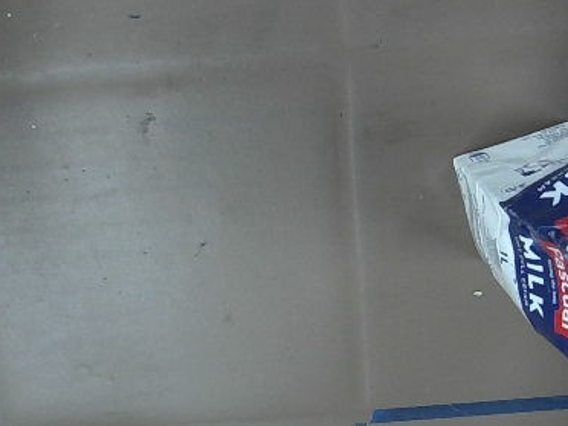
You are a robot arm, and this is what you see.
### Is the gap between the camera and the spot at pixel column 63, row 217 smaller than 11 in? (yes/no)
no

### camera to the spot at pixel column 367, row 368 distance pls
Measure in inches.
18.2 in

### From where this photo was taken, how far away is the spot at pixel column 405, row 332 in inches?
18.0 in

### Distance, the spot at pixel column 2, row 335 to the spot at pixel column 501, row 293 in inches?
12.7 in

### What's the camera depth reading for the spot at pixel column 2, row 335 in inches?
18.3 in

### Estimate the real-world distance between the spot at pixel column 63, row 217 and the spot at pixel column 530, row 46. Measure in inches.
11.8 in

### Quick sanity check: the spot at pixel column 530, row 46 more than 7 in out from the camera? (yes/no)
yes

